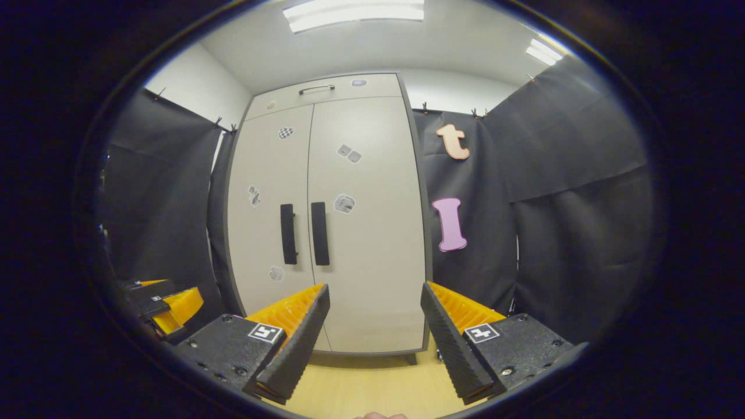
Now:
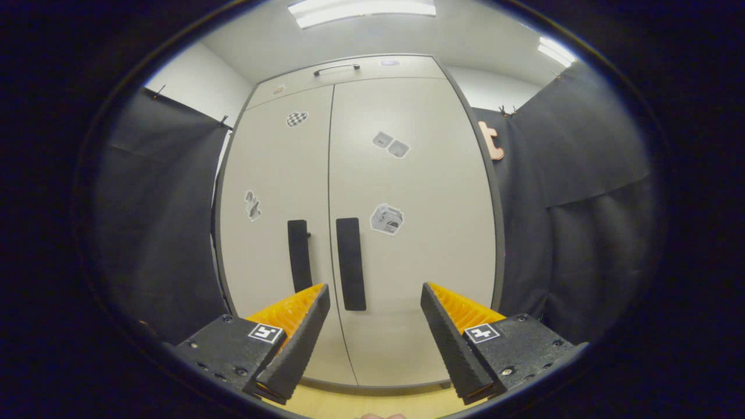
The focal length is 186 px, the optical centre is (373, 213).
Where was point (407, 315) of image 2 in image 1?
[361, 273]
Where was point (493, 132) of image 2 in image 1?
[461, 134]
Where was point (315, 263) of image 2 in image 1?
[298, 235]
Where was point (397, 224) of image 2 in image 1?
[350, 207]
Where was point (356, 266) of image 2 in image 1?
[323, 233]
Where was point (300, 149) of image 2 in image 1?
[288, 157]
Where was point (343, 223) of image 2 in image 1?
[316, 206]
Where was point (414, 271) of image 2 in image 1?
[363, 240]
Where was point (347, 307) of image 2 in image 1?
[317, 263]
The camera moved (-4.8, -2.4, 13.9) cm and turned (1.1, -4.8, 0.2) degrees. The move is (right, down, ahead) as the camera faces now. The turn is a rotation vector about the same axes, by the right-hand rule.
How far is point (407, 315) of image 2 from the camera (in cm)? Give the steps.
Same point in image 1: (361, 273)
Lens distortion: too large to triangulate
Estimated depth ~ 25.4 cm
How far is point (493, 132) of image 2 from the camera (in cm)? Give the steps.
Same point in image 1: (461, 134)
Lens distortion: too large to triangulate
Estimated depth ~ 80.8 cm
